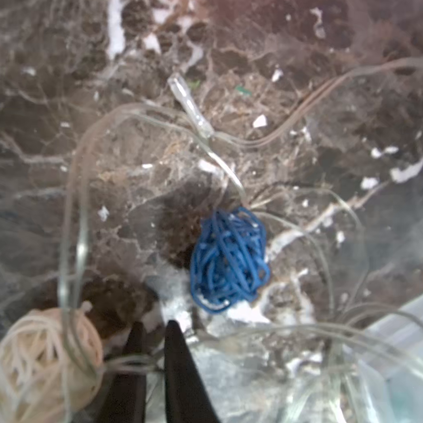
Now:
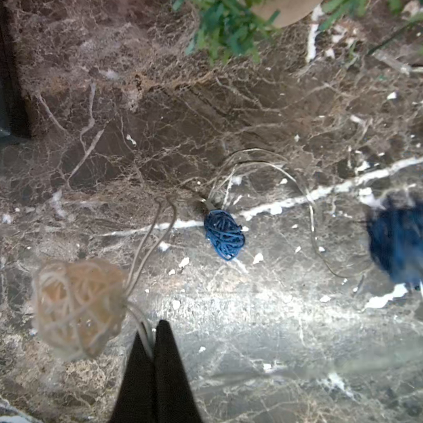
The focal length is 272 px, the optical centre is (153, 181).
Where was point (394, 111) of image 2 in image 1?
[266, 148]
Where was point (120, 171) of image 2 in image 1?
out of view
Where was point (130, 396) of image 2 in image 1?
on the gripper
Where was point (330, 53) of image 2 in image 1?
[152, 43]
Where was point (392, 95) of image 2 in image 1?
[260, 121]
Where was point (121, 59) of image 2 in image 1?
out of view
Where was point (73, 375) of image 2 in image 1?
out of view
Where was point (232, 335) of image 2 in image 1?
out of view
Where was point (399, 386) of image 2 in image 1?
out of view
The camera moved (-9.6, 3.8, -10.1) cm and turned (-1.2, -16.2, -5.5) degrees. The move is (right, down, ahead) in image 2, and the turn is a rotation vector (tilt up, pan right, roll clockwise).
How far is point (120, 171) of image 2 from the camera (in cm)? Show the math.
In image 1: out of view, so can't triangulate
Depth ≈ 20.9 cm
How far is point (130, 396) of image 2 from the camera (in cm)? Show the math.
In image 1: it moves with the camera, so can't triangulate
Depth ≈ 6.3 cm
